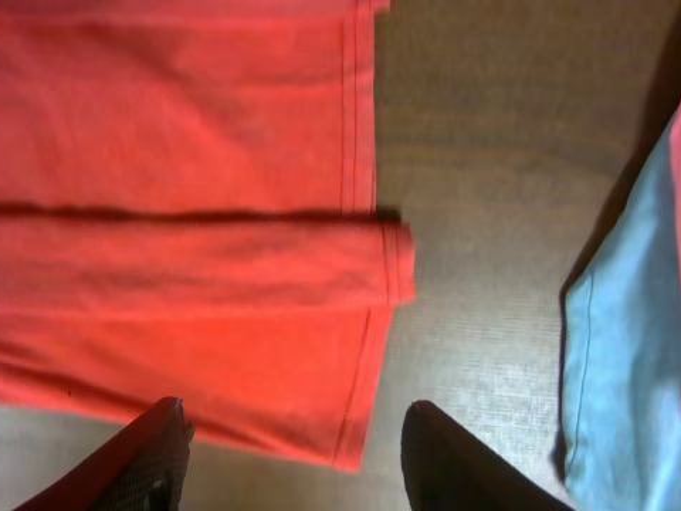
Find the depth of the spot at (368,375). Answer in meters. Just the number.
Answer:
0.263
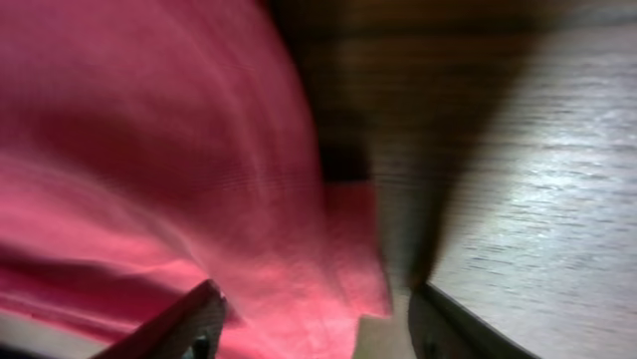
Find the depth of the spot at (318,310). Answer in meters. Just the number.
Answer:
0.088
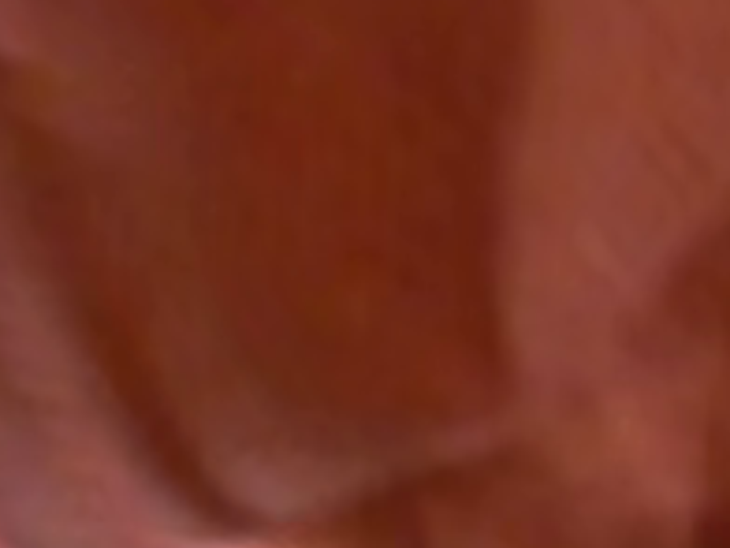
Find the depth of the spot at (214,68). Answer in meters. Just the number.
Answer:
0.116
